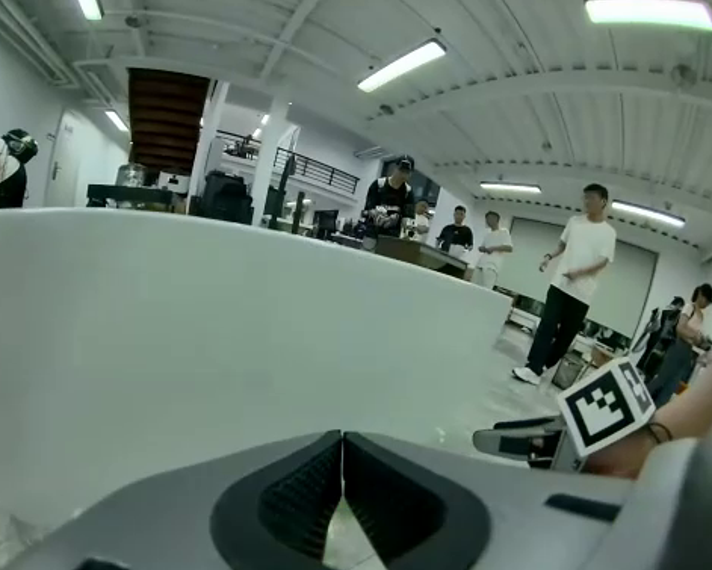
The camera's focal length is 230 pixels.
At which pixel can you see the bathtub, and how far away, in metres? If it isn't there, say "none". (157, 357), 0.19 meters
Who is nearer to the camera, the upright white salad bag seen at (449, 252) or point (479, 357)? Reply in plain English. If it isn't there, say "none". none
